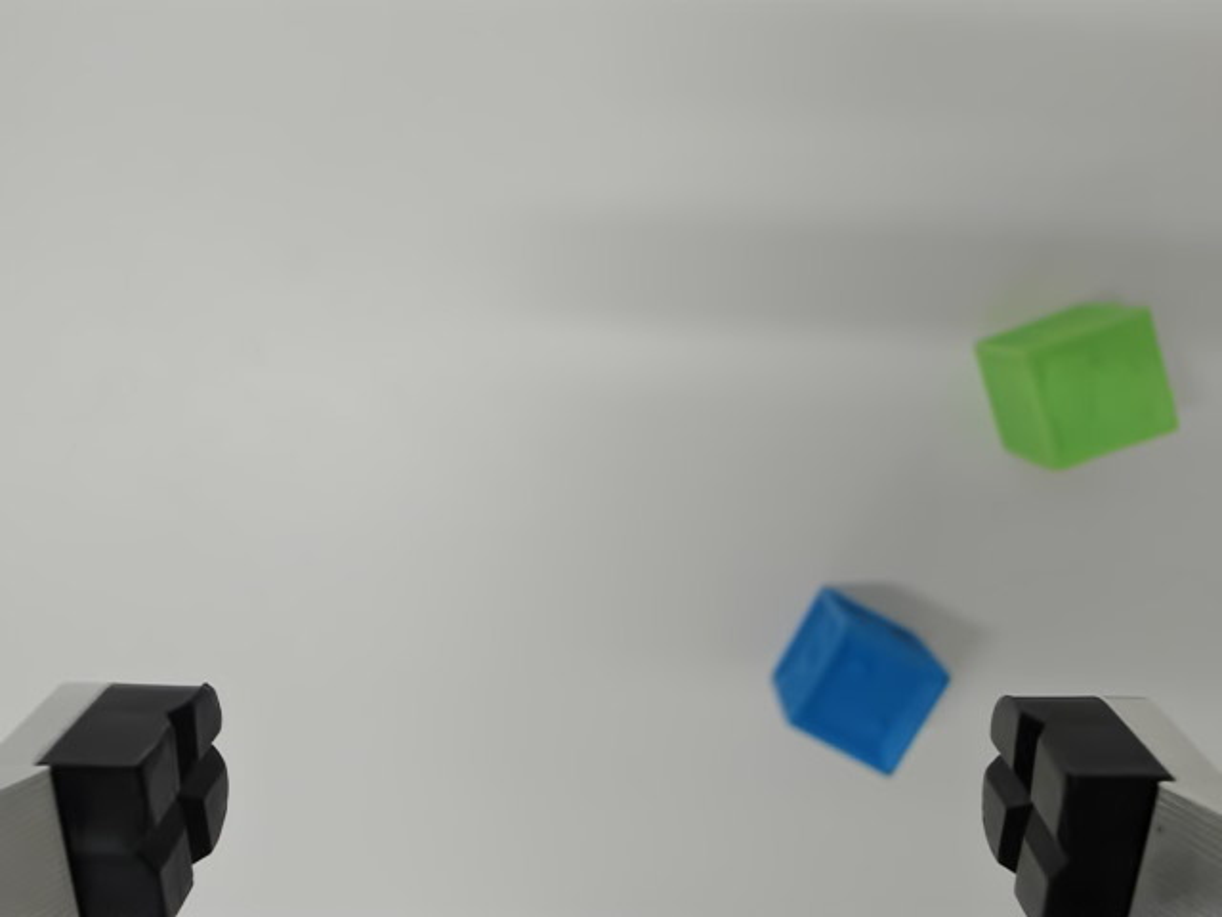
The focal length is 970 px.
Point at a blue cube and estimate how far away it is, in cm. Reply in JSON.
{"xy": [860, 682], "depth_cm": 43.0}
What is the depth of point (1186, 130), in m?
0.438
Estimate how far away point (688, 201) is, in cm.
44.4
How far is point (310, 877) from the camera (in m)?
0.498
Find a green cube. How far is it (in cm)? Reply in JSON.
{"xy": [1075, 381], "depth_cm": 40.6}
